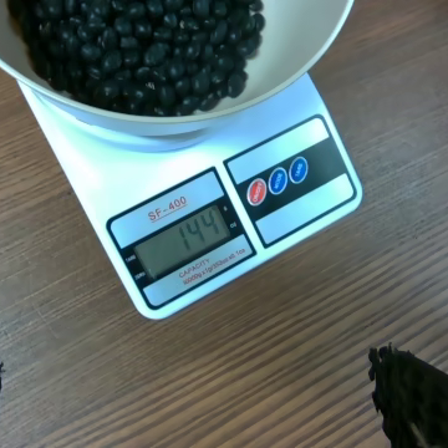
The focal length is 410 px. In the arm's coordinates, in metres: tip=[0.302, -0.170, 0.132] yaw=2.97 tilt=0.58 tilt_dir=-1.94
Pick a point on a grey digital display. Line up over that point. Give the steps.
Grey digital display: pixel (199, 232)
Where the gripper would land: (165, 312)
Offset right in the image ≈ 0.018 m
Offset up in the image ≈ 0.044 m
Image right, in the arm's axes = (cos(yaw), sin(yaw)) = (cos(2.97), sin(2.97)) = (-0.985, 0.171)
Image up, in the arm's axes = (-sin(yaw), cos(yaw)) = (-0.171, -0.985)
Move = offset right × image right + offset up × image up = 0.018 × (-0.985, 0.171) + 0.044 × (-0.171, -0.985) = (-0.025, -0.040) m
Goal = tip + move = (0.302, -0.170) + (-0.025, -0.040) = (0.277, -0.210) m
Distance to move = √((-0.025)² + (-0.040)²) = 0.047 m
Lined up before moving (within 0.02 m)? 0.047 ≥ 0.02, so no
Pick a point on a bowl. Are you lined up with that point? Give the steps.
Bowl: pixel (304, 20)
Where the gripper would land: (165, 312)
Offset right in the image ≈ 0.058 m
Offset up in the image ≈ 0.137 m
Image right, in the arm's axes = (cos(yaw), sin(yaw)) = (cos(2.97), sin(2.97)) = (-0.985, 0.171)
Image up, in the arm's axes = (-sin(yaw), cos(yaw)) = (-0.171, -0.985)
Move = offset right × image right + offset up × image up = 0.058 × (-0.985, 0.171) + 0.137 × (-0.171, -0.985) = (-0.081, -0.125) m
Goal = tip + move = (0.302, -0.170) + (-0.081, -0.125) = (0.221, -0.295) m
Distance to move = √((-0.081)² + (-0.125)²) = 0.149 m
Lined up (within 0.02 m)? 0.149 ≥ 0.02, so no
